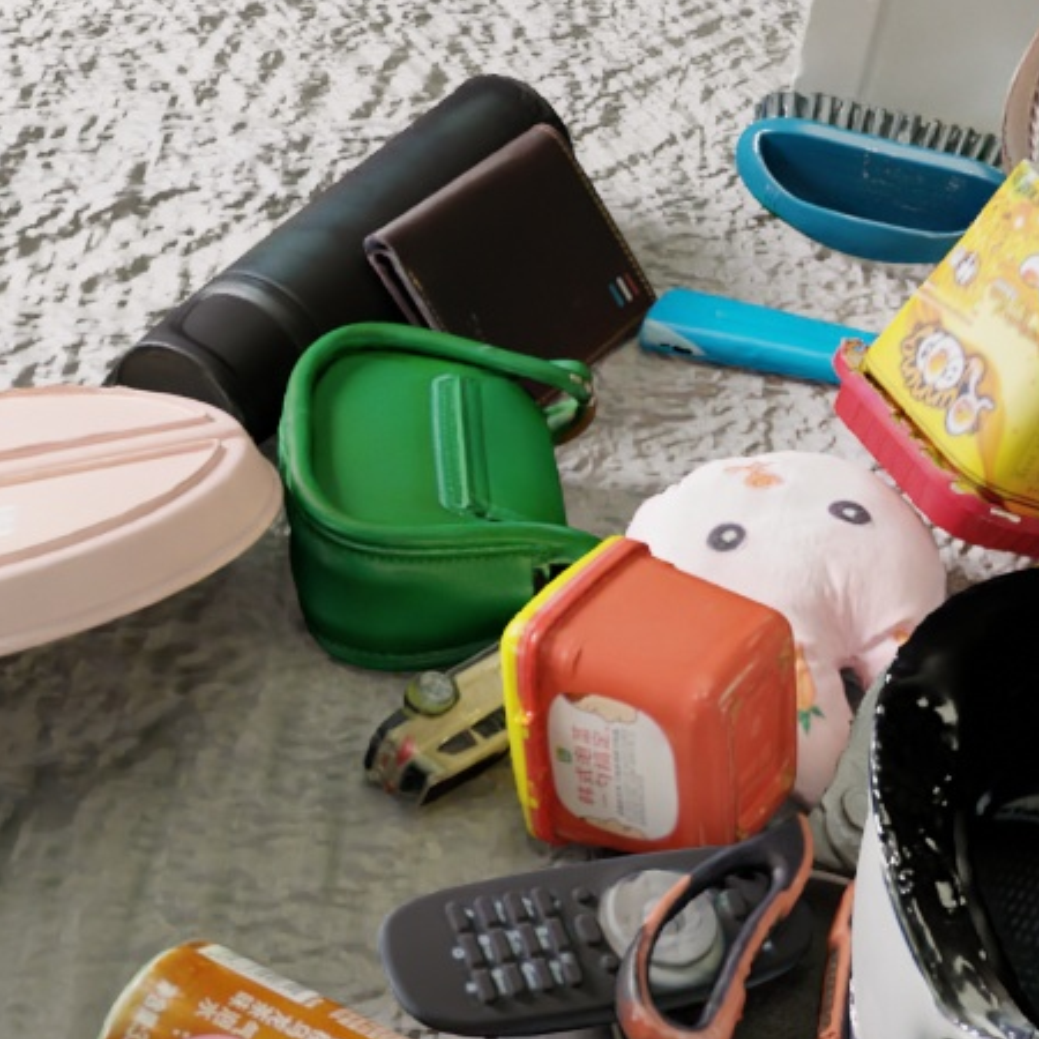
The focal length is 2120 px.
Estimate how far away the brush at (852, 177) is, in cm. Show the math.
Edges: (737, 139), (990, 198)
True size parallel to the image plane ≈ 12.3 cm
Size in the image = √((990 − 737)² + (198 − 139)²) = 260 px
Depth = focal length × true size / size in the image = 2120 × 12.3 / 260 = 100.3 cm
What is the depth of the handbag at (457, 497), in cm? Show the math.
Edges: (424, 329), (424, 671)
True size parallel to the image plane ≈ 12.6 cm
Size in the image = 671 − 329 = 342 px
Depth = focal length × true size / size in the image = 2120 × 12.6 / 342 = 78.1 cm
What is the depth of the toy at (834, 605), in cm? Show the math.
Edges: (643, 501), (830, 782)
True size parallel to the image plane ≈ 12.3 cm
Size in the image = √((830 − 643)² + (782 − 501)²) = 338 px
Depth = focal length × true size / size in the image = 2120 × 12.3 / 338 = 77.1 cm
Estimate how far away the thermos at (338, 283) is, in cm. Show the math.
Edges: (191, 397), (532, 89)
True size parallel to the image plane ≈ 19.1 cm
Size in the image = √((532 − 191)² + (397 − 89)²) = 460 px
Depth = focal length × true size / size in the image = 2120 × 19.1 / 460 = 88.0 cm
